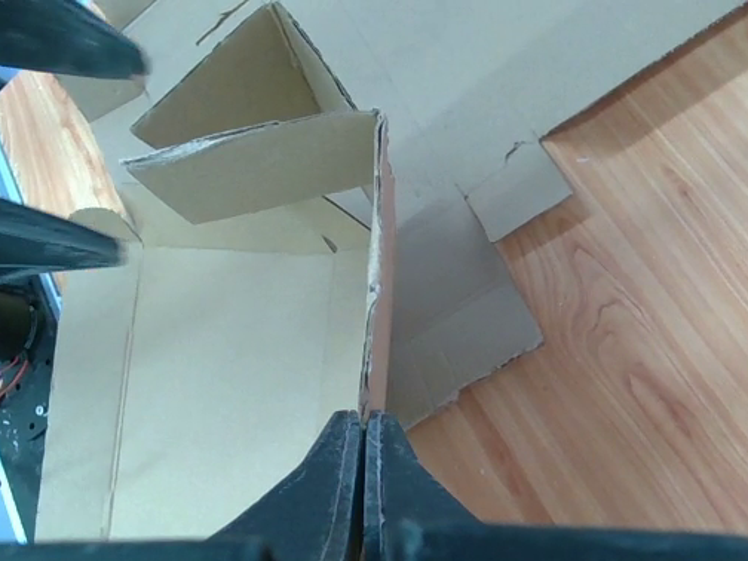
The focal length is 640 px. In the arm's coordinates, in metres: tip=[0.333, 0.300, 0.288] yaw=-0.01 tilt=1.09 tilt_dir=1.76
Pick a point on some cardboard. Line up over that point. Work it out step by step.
Cardboard: pixel (478, 74)
Spot straight below the gripper: (508, 451)
Error right in the image ≈ -0.007 m
Error up in the image ≈ 0.254 m
Image right, in the arm's axes = (cos(yaw), sin(yaw)) = (cos(-0.01), sin(-0.01)) = (1.000, -0.010)
Image up, in the arm's axes = (-sin(yaw), cos(yaw)) = (0.010, 1.000)
Move = error right · image right + error up · image up = -0.007 · (1.000, -0.010) + 0.254 · (0.010, 1.000) = (-0.004, 0.254) m
New position = tip + move = (0.333, 0.300) + (-0.004, 0.254) = (0.329, 0.554) m
Length of the move = √((-0.004)² + 0.254²) = 0.254 m
Already lined up (within 0.02 m)? 0.254 ≥ 0.02, so no
